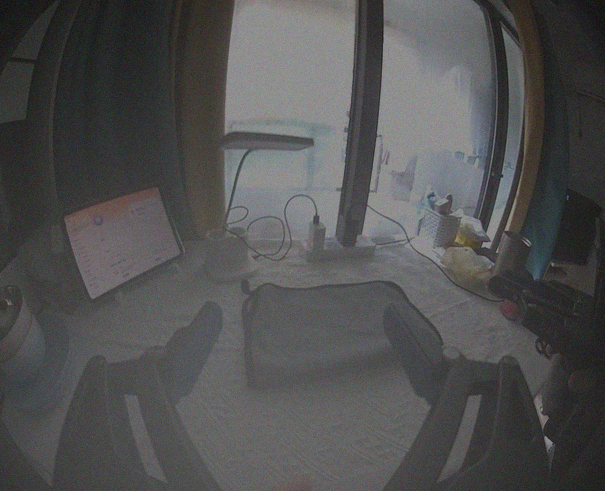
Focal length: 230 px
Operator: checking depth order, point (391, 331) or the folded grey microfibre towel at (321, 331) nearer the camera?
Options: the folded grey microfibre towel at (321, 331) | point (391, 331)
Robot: point (391, 331)
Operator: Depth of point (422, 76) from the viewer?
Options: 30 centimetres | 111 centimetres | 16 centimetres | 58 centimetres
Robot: 58 centimetres
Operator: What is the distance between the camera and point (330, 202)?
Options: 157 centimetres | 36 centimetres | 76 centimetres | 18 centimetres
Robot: 76 centimetres
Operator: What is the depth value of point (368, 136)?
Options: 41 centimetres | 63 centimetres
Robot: 63 centimetres
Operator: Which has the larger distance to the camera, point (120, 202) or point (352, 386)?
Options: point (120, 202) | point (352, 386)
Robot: point (120, 202)
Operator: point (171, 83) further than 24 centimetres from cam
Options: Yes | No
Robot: Yes
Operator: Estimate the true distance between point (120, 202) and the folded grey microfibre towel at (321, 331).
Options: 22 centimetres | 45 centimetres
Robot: 45 centimetres
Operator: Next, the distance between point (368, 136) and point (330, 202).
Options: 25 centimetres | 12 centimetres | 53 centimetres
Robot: 25 centimetres
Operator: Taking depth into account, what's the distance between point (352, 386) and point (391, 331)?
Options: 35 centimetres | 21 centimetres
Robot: 21 centimetres
